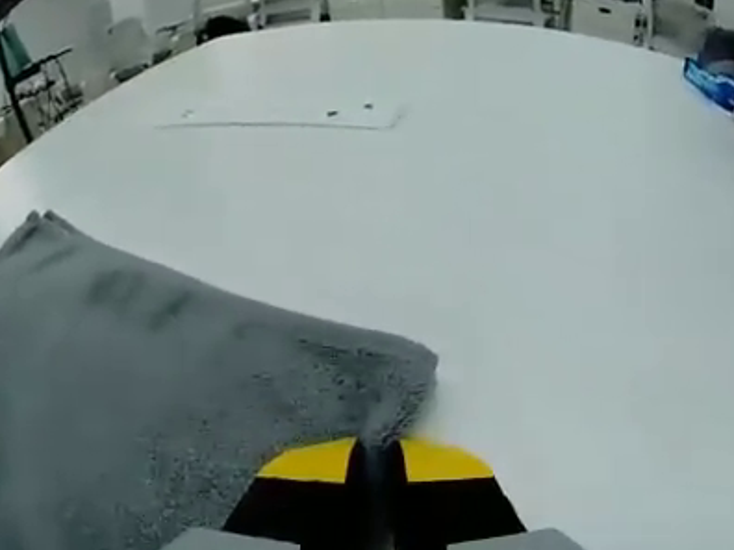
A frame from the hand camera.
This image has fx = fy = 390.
distance from camera to the surface at x=597, y=339? Use a full sentence. The depth of the surface at x=597, y=339 is 5.8 inches.
Give me the range from the camera to the surface at x=56, y=160. Use a full sentence. Seen from the camera, the surface at x=56, y=160 lies at a depth of 16.1 inches.
In this picture, how far from the camera is the surface at x=184, y=30? Use a full sentence. Looking through the camera, the surface at x=184, y=30 is about 105.8 inches away.
How far does the surface at x=597, y=339 sit from the surface at x=67, y=365? Use a full sentence. The Euclidean distance from the surface at x=67, y=365 to the surface at x=597, y=339 measures 9.7 inches.
How much distance separates the camera from the surface at x=438, y=115? Use a full sentence. The surface at x=438, y=115 appears at a camera distance of 12.5 inches.
Which one is deeper in the image, the surface at x=78, y=187 or the surface at x=67, y=365? Use a full sentence. Out of the surface at x=67, y=365 and the surface at x=78, y=187, the one further from the camera is the surface at x=78, y=187.
How far from the camera would you say the surface at x=673, y=213 is? Use a full sentence. In camera coordinates, the surface at x=673, y=213 has a depth of 7.8 inches.
The surface at x=184, y=30 is how far from the surface at x=438, y=115? Use a full sentence. A string stretched from the surface at x=438, y=115 to the surface at x=184, y=30 would measure 138.9 inches.
